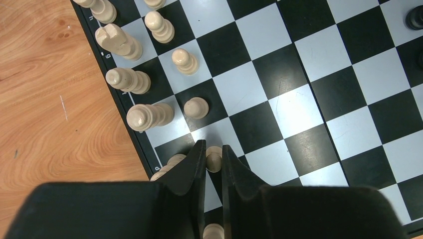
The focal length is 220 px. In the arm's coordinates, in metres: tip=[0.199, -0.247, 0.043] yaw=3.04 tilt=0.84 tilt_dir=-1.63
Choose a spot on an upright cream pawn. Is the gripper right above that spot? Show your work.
Upright cream pawn: at (214, 155)
Where the gripper would land: (215, 145)
Error right in the image ≈ 0.000 m
Error up in the image ≈ -0.004 m
Image right, in the arm's axes = (cos(yaw), sin(yaw)) = (cos(3.04), sin(3.04)) = (-0.995, 0.101)
Image up, in the arm's axes = (-sin(yaw), cos(yaw)) = (-0.101, -0.995)
Move = error right · image right + error up · image up = 0.000 · (-0.995, 0.101) + (-0.004) · (-0.101, -0.995) = (0.000, 0.004) m
Goal = tip + move = (0.199, -0.247) + (0.000, 0.004) = (0.199, -0.243) m
Distance to move = √(0.000² + 0.004²) = 0.004 m
Lined up (within 0.02 m)? 0.004 < 0.02, so yes
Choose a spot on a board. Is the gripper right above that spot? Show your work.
Board: at (299, 99)
Where the gripper would land: (215, 145)
Error right in the image ≈ 0.061 m
Error up in the image ≈ 0.035 m
Image right, in the arm's axes = (cos(yaw), sin(yaw)) = (cos(3.04), sin(3.04)) = (-0.995, 0.101)
Image up, in the arm's axes = (-sin(yaw), cos(yaw)) = (-0.101, -0.995)
Move = error right · image right + error up · image up = 0.061 · (-0.995, 0.101) + 0.035 · (-0.101, -0.995) = (-0.064, -0.029) m
Goal = tip + move = (0.199, -0.247) + (-0.064, -0.029) = (0.135, -0.276) m
Distance to move = √((-0.064)² + (-0.029)²) = 0.070 m
Lined up (within 0.02 m)? 0.070 ≥ 0.02, so no
